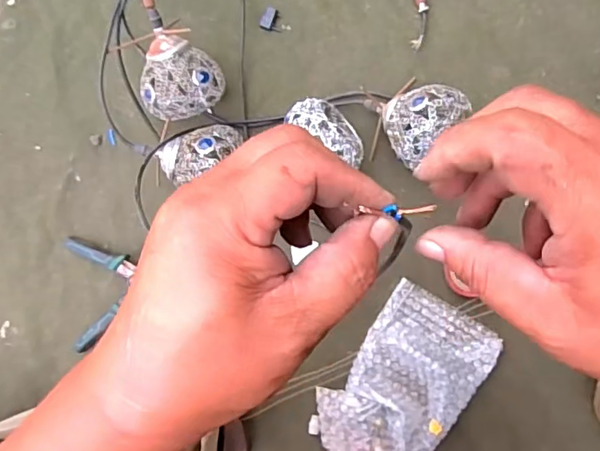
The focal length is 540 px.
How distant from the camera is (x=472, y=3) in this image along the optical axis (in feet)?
2.212

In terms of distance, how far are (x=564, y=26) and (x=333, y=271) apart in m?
0.624

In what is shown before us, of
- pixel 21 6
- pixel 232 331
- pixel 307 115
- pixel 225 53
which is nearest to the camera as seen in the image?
pixel 232 331

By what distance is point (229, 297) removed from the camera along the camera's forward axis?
182 millimetres

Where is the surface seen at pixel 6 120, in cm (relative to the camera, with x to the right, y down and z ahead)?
(-42.1, -15.2, 77.2)

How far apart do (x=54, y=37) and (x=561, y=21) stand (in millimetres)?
699

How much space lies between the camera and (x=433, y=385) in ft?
2.146

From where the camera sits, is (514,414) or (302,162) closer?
(302,162)

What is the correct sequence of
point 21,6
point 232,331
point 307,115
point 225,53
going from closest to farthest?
point 232,331 < point 307,115 < point 225,53 < point 21,6

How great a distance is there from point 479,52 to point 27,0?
25.68 inches

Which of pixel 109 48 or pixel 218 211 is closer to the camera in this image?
pixel 218 211

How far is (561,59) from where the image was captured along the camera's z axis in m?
0.661

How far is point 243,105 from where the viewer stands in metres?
0.714

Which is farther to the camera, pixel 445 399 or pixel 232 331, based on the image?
pixel 445 399

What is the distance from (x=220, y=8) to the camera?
0.722m

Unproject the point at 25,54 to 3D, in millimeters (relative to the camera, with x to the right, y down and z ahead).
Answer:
(-399, -250, 776)

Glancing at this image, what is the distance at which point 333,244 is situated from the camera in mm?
203

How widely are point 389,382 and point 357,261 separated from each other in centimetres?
51.4

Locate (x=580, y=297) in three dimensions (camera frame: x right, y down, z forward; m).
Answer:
(0.094, 0.024, 0.180)

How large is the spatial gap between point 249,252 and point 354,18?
59.6cm

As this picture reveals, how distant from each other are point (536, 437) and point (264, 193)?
0.609 meters

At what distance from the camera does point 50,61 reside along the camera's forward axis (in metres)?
0.765

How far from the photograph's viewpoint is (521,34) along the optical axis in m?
0.669
